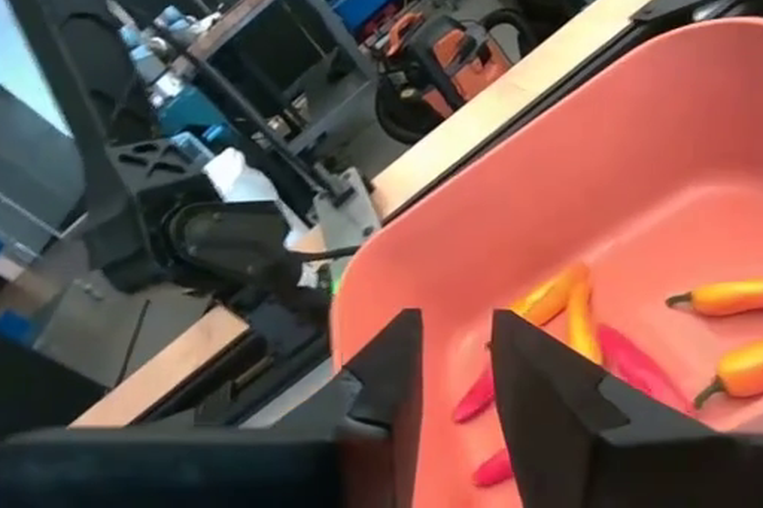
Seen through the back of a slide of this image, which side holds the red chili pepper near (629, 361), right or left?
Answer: left
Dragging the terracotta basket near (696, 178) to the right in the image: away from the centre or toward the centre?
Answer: away from the centre
